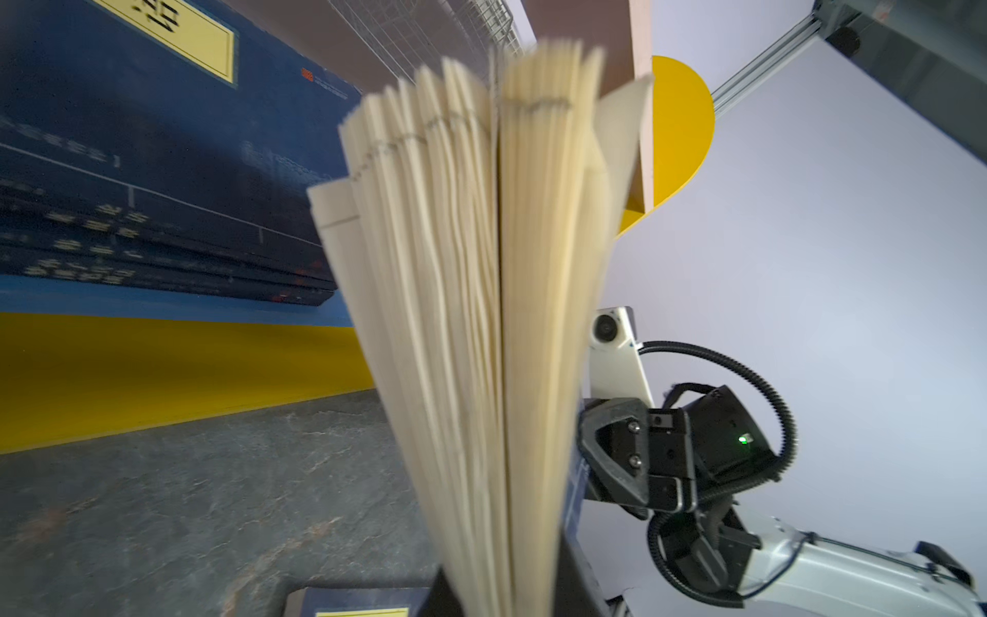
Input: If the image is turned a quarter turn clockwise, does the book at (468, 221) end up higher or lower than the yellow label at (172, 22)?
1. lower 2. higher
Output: 1
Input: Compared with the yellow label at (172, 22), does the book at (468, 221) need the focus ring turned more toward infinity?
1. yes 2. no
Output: 2
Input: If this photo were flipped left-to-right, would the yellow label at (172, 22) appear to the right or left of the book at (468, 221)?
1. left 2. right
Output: 2
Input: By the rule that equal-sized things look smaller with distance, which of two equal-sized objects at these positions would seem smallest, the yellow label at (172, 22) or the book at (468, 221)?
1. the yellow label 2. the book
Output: 1
